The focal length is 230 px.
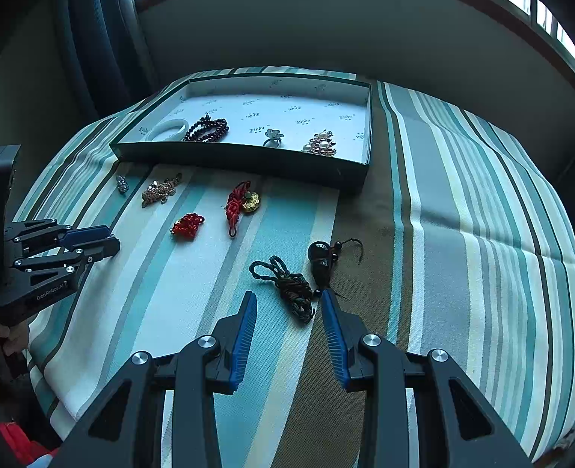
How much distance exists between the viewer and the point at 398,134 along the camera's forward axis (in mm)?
257

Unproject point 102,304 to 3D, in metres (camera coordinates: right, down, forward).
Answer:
(-0.167, 0.062, 0.149)

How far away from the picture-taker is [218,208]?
0.651 feet

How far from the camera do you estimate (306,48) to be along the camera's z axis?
57.0cm

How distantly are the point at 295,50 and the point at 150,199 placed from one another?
70.8 cm

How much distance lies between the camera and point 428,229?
175 mm

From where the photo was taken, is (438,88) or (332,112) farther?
(438,88)

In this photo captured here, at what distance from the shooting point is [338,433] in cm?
9.9

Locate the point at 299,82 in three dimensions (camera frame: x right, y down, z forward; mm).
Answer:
(19, -241, 309)

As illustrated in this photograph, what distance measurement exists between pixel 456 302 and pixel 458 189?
0.445ft

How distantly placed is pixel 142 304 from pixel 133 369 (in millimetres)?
115

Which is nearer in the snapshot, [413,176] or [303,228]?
[303,228]

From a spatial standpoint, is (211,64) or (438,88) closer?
(438,88)

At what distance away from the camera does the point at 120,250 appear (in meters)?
0.18

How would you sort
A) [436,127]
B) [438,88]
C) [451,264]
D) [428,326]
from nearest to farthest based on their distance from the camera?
1. [428,326]
2. [451,264]
3. [436,127]
4. [438,88]

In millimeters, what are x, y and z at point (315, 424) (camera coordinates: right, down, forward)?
(17, 116, 104)

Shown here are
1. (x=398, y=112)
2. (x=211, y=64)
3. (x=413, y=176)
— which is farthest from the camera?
(x=211, y=64)

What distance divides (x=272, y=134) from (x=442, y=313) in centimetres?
23.6

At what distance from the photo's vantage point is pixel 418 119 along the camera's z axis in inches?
12.15

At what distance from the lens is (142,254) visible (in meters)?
0.18

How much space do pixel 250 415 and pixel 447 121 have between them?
0.52 m

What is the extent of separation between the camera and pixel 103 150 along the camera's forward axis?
0.29 m

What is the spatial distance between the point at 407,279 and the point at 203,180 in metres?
0.21
